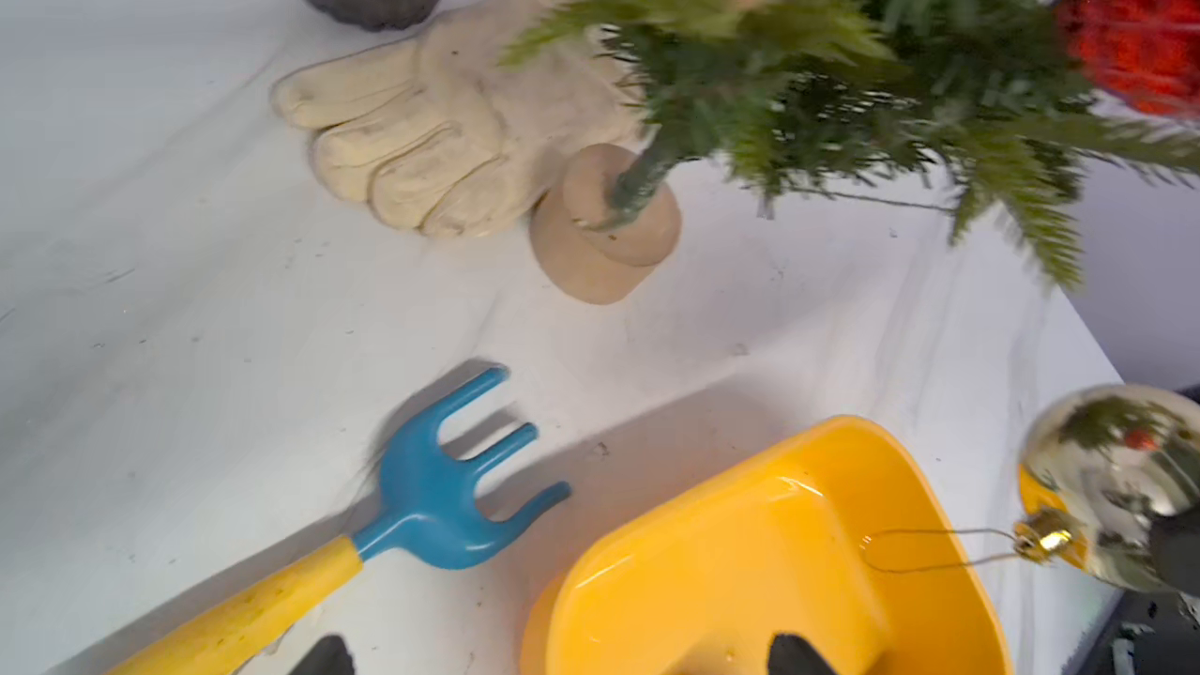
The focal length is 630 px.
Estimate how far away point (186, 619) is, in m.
0.249
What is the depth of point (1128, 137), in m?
0.194
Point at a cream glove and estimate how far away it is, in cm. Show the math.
Location: (450, 135)
Opposite edges: (428, 29), (506, 226)
Apparent size = sqrt((506 - 428)^2 + (226 - 29)^2) = 212 px
Physical size: about 13.3 cm
Depth = focal length * physical size / apparent size = 630 * 13.3 / 212 = 39.5 cm
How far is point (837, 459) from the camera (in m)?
0.371
